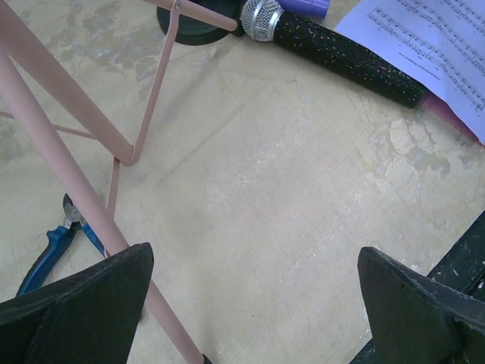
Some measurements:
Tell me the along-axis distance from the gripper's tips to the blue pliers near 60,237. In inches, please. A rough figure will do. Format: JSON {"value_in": 5}
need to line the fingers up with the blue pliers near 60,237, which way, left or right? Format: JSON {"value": "left"}
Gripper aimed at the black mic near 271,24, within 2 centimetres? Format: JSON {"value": false}
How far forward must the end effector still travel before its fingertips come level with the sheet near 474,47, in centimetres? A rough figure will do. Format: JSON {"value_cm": 33}
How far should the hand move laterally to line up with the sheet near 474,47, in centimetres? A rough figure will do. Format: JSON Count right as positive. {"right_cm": 25}
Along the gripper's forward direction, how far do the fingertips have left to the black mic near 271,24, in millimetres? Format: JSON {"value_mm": 335}
